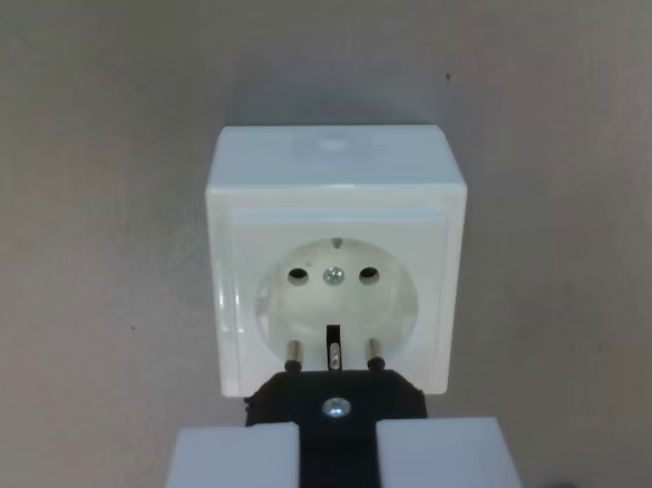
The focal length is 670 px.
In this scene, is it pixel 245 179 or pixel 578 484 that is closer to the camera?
pixel 245 179

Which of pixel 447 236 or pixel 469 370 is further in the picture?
pixel 469 370

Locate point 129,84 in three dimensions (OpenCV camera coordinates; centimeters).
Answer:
(-5.3, -4.3, 18.3)

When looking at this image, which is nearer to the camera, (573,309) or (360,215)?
(360,215)

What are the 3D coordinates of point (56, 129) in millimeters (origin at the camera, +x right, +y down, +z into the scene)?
(-75, -32, 188)

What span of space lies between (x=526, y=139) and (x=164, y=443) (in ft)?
0.52

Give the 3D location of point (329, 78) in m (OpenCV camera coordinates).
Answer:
(0.001, -0.045, 0.183)

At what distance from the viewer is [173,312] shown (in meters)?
0.21

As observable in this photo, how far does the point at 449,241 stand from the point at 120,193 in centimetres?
10.2

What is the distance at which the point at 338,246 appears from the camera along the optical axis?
15.9 centimetres

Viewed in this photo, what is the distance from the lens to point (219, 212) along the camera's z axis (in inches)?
5.61

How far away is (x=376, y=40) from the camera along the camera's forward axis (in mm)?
180

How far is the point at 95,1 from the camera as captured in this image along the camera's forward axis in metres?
0.17

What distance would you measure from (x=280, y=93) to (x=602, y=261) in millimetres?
111

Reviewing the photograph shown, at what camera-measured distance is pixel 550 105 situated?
188 millimetres

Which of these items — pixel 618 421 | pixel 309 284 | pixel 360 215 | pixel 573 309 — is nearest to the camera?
pixel 360 215

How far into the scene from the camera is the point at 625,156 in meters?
0.20

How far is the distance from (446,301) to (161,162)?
9.2 cm

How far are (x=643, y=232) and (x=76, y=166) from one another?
168mm

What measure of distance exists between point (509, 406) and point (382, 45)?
0.429 ft

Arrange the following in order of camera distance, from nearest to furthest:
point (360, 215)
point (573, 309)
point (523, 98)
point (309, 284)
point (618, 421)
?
point (360, 215), point (309, 284), point (523, 98), point (573, 309), point (618, 421)

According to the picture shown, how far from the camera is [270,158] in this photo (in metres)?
0.15

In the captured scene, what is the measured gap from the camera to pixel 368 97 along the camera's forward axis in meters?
0.19
